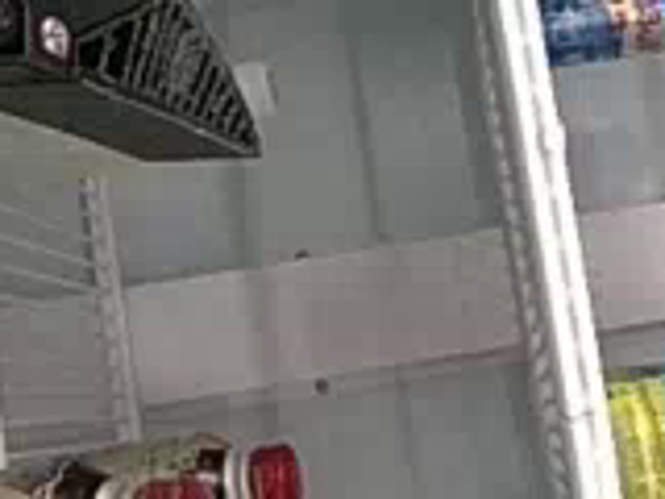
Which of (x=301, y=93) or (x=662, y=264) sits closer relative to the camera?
(x=662, y=264)

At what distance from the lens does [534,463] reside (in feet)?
2.07

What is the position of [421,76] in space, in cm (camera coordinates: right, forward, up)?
(6.7, 67.5, 12.6)

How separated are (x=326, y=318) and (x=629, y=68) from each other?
0.28m

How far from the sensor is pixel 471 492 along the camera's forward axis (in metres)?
0.63

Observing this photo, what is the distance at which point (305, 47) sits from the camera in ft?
2.26

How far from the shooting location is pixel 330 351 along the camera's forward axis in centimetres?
63.9

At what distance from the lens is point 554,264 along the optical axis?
0.28 meters

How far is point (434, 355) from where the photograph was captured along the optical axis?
623 millimetres

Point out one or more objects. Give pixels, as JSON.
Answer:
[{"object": "pale cap", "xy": [255, 89]}]

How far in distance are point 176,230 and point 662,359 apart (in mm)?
359

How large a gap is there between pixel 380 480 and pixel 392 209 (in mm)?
194

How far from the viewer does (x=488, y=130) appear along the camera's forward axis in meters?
0.66

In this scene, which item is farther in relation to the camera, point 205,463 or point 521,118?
point 205,463

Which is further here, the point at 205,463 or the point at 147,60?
the point at 205,463

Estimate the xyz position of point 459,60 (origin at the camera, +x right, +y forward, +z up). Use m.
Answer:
(0.094, 0.672, 0.139)

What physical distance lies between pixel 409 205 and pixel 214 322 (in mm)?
158

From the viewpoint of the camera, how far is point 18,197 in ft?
2.24
